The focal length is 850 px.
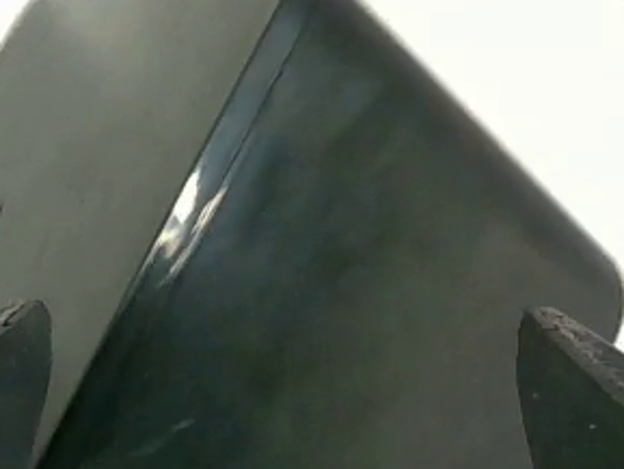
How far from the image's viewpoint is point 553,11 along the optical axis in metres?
0.559

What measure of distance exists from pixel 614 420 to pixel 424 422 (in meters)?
0.145

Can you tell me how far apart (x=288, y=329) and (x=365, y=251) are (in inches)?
1.17

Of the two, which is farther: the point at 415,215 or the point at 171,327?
the point at 415,215

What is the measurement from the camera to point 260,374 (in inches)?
7.93

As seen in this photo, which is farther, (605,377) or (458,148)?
(458,148)

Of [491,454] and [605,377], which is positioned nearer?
[605,377]

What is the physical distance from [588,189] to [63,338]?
0.497 metres

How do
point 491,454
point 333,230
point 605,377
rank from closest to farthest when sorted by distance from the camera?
1. point 605,377
2. point 333,230
3. point 491,454

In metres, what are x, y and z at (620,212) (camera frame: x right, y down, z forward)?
(0.234, -0.016, 0.643)

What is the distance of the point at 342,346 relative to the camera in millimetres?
217

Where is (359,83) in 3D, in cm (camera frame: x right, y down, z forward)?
(1.2, -3.7, 21.0)

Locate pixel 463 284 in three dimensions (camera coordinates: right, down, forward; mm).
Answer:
(44, 14, 245)

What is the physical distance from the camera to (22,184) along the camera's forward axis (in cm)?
24.6

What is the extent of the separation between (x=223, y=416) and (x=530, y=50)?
42.1 cm

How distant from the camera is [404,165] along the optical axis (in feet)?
0.733

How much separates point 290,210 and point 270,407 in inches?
1.87

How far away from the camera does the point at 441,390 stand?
245 millimetres

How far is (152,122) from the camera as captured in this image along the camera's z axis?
206mm

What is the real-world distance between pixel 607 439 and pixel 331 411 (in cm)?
12.2

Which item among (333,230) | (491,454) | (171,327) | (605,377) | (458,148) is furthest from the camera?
(491,454)

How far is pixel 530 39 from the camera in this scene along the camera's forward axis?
0.548 m

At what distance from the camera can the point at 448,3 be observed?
1.628 ft
